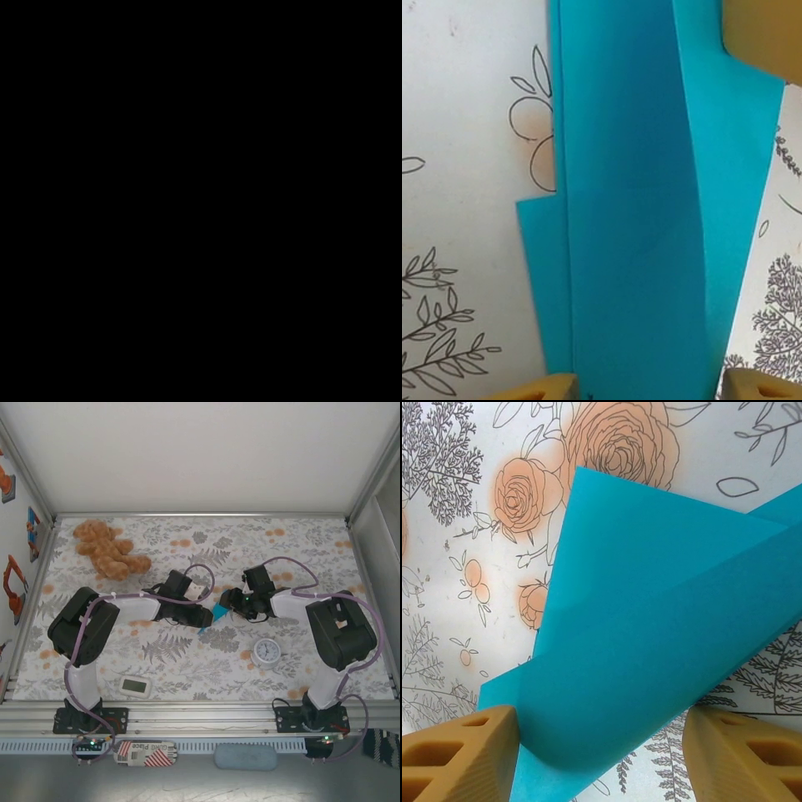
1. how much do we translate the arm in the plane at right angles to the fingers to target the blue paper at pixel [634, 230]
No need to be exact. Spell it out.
left: zero centimetres, up: three centimetres
